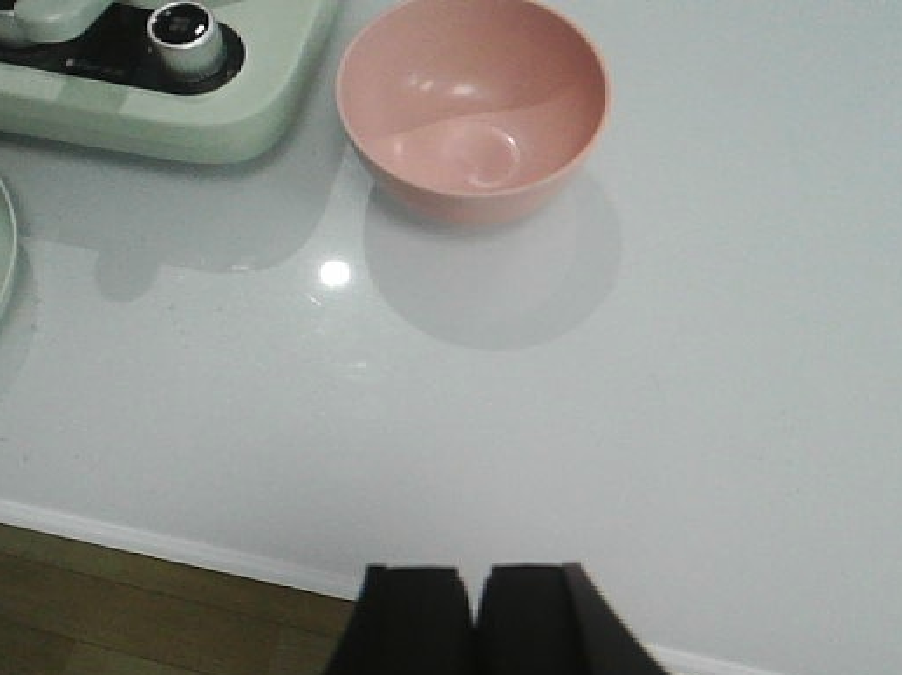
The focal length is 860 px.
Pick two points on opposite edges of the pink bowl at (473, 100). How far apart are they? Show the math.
Physical size ≈ 12.7 cm
Opposite edges: (341, 111), (604, 111)
Size in the image = 604 − 341 = 263 px
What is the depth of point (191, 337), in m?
0.422
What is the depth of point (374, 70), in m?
0.438
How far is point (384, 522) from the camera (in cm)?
38.6
